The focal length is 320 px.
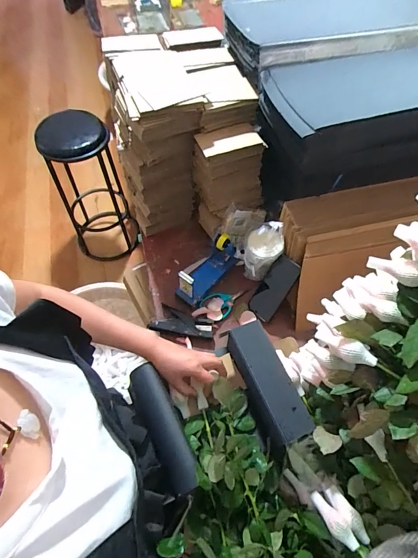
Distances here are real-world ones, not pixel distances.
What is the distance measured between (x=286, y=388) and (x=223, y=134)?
55.9 centimetres

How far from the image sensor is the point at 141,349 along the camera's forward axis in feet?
1.888

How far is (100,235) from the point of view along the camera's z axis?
6.395 feet

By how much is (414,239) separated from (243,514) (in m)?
0.521

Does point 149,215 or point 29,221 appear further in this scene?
point 29,221

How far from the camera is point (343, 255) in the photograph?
0.724m

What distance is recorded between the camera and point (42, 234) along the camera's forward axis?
2.082 meters

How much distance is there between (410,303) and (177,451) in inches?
16.29

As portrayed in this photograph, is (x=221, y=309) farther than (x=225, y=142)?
Yes

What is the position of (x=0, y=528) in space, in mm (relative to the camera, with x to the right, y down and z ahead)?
(-120, 143, 185)

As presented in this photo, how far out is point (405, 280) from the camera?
42.7 centimetres

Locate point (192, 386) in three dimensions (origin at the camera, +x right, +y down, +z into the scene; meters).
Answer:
(-0.032, 0.204, 0.611)

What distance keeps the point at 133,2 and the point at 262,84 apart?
140.0 cm

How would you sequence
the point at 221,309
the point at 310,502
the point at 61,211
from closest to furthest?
1. the point at 310,502
2. the point at 221,309
3. the point at 61,211

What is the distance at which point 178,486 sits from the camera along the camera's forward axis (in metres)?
0.494

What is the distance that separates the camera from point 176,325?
78.4 cm

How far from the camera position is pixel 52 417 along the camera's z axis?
258 mm

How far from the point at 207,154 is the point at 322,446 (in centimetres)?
61.1

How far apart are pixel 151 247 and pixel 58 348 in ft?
2.026

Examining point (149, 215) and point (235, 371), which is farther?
point (149, 215)

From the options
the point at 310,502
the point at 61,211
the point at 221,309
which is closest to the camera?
the point at 310,502

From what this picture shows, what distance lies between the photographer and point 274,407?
55.0 centimetres

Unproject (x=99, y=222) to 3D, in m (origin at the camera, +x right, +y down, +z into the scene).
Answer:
(-0.677, -0.349, 1.982)
